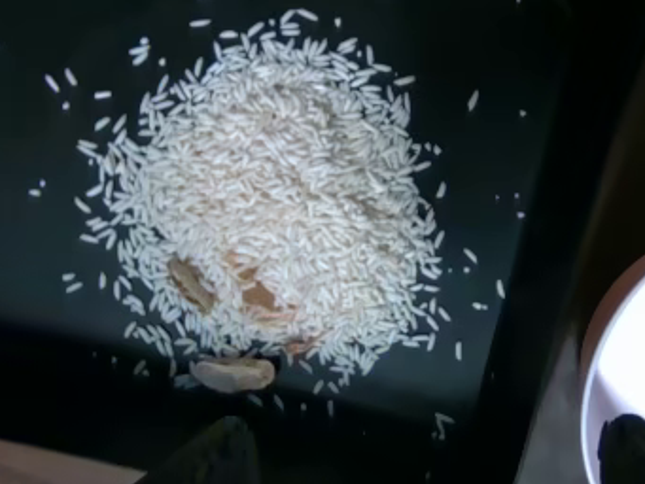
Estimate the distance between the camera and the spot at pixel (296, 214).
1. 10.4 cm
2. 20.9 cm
2.
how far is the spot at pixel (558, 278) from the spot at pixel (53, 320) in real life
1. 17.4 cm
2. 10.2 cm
1.
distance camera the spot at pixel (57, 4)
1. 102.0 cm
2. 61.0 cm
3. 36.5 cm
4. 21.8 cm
4.
